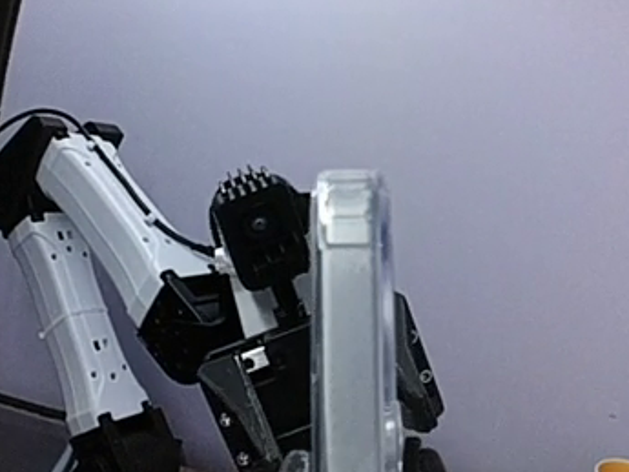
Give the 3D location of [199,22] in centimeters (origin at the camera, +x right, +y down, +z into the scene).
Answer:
(-12.7, -22.9, 64.4)

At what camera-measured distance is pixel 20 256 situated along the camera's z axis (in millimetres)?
525

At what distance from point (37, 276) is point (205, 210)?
0.727 feet

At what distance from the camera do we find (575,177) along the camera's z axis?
71.2cm

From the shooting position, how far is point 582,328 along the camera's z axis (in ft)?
2.492

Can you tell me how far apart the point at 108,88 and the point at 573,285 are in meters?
0.606

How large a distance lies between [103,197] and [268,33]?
0.292 metres

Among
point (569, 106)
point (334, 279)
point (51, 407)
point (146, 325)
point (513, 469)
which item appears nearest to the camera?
point (334, 279)

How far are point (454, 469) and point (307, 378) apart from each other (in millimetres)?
581

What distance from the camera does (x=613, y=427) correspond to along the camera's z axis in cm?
80.0

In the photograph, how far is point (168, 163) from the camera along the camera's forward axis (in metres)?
0.676

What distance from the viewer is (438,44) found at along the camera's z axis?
0.665 metres

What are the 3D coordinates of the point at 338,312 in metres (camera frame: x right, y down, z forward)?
(0.003, 0.010, 0.078)

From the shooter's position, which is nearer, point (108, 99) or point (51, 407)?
point (108, 99)

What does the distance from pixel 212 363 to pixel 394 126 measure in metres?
0.459

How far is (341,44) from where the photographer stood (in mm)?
658

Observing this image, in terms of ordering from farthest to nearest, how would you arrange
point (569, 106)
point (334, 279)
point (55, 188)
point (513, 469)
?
point (513, 469), point (569, 106), point (55, 188), point (334, 279)

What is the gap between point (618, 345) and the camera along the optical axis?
2.530 feet

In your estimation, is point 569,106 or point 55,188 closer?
point 55,188

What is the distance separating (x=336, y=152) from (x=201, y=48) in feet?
0.616

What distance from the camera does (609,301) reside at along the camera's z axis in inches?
29.70

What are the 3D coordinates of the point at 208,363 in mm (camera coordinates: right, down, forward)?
(-49, 59, 284)
